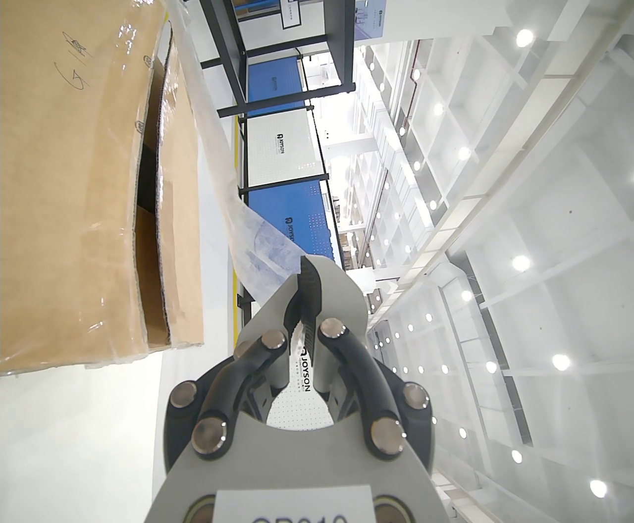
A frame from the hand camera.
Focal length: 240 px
[request] Tell me which of the point at (206, 262) and the point at (271, 377) sits nearer to the lens. Answer in a sentence.
[reply] The point at (271, 377) is closer to the camera.
[request] the point at (113, 102) further than 12 cm from cam
[reply] Yes.
[request] What's the distance between the point at (206, 262) and the point at (74, 429)? Round it. Tell me briefly.
[reply] Straight line: 174 cm.
[request] Range to the point at (74, 429)? Round it. Answer in a sentence.
[reply] It's roughly 25 cm from the lens.
[request] Compute the depth of the point at (97, 38) in camera coordinates. Round it. Tell me briefly.
[reply] Maybe 14 cm.
[request] Estimate the camera's range to the point at (127, 302). Round it. Answer in a sentence.
[reply] I'd say 14 cm.
